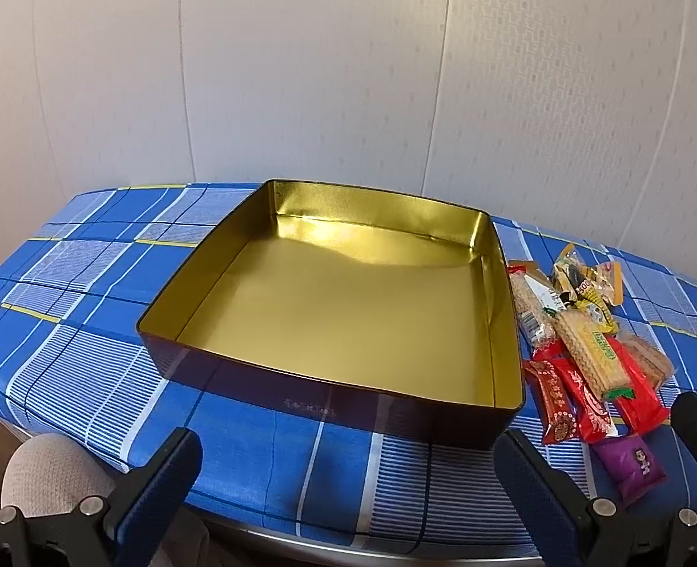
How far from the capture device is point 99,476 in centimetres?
17.3

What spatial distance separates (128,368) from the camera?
0.245 meters

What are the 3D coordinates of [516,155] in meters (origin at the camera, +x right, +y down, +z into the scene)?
(0.254, -0.201, 0.467)

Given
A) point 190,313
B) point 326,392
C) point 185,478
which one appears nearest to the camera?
point 185,478

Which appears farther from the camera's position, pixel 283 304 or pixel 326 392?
pixel 283 304

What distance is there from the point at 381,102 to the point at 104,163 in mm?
525

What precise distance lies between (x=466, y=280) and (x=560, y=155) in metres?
0.296

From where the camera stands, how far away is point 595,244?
47.2cm

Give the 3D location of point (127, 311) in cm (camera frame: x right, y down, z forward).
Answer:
(-22.1, 2.2, 29.9)

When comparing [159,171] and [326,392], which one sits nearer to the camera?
[326,392]

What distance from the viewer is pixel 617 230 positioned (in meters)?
0.495

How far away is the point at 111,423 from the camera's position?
203 millimetres

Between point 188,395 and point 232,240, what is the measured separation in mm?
181

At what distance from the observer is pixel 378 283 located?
0.349 metres

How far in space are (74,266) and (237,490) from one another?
0.378 m

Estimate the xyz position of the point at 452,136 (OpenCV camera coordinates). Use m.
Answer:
(0.152, -0.220, 0.471)

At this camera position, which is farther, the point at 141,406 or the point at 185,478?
the point at 141,406

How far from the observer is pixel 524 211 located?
517 mm

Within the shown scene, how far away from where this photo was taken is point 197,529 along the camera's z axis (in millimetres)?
233

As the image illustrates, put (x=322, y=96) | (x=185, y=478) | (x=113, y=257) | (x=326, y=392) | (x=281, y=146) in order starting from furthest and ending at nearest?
(x=281, y=146)
(x=322, y=96)
(x=113, y=257)
(x=326, y=392)
(x=185, y=478)

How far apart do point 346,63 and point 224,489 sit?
507 mm

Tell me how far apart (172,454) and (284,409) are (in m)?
0.151

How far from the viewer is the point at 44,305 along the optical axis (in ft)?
0.983
